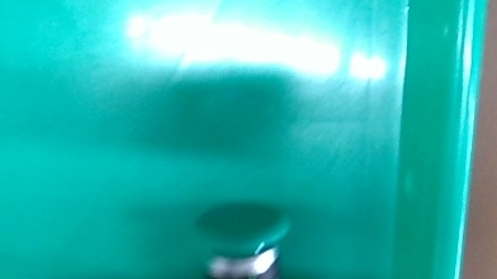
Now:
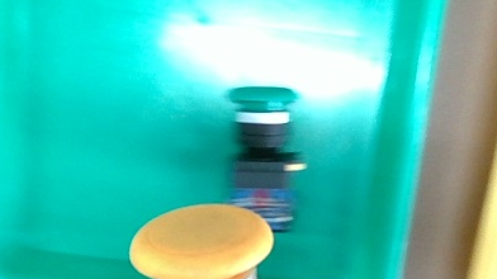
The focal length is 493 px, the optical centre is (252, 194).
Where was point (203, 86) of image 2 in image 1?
[155, 212]
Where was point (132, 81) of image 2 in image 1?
[57, 216]
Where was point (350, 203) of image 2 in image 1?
out of view
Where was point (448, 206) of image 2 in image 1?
out of view
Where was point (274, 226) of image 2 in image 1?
out of view
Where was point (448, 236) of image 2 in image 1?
out of view
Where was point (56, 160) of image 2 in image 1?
out of view
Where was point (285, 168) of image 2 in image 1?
out of view
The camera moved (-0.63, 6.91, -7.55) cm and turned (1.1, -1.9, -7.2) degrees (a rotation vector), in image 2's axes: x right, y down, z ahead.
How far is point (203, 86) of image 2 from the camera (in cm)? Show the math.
Same point in image 1: (155, 212)
Lens distortion: small
Without the rotation = (155, 212) rotated by (-1.1, 1.9, 7.2) degrees = (170, 210)
Disparity in y = 210 − 86 = 124 px
Pixels from centre = 210 − 194 = 16 px
Depth = (focal length × move down − pixels from centre × move ahead) ÷ disparity = (493 × 6.91 − 16 × (-7.55)) ÷ 124 = (3406.63 − (-120.8)) ÷ 124 = 3527.43 ÷ 124 = 28.4 cm
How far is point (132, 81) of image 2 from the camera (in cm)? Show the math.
Same point in image 1: (57, 216)
Lens distortion: small
Without the rotation = (57, 216) rotated by (-1.1, 1.9, 7.2) degrees = (74, 202)
Disparity in y = 202 − 81 = 121 px
Pixels from centre = 202 − 194 = 8 px
Depth = (focal length × move down − pixels from centre × move ahead) ÷ disparity = (493 × 6.91 − 8 × (-7.55)) ÷ 121 = (3406.63 − (-60.4)) ÷ 121 = 3467.03 ÷ 121 = 28.7 cm
